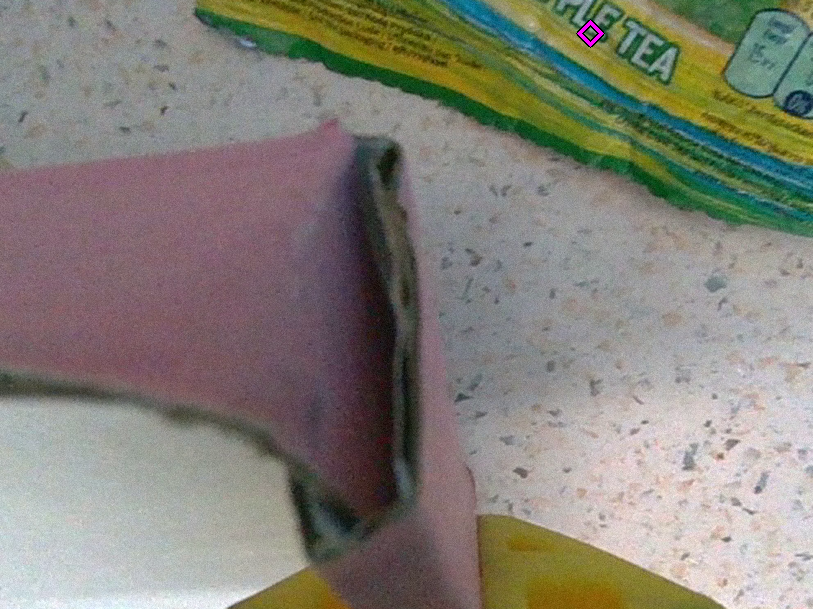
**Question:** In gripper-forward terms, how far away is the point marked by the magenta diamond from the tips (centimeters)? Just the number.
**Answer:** 4.5

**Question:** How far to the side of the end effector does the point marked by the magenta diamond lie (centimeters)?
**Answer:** 1.9 to the right

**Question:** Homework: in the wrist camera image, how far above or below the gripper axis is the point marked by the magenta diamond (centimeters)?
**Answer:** 6.7 up

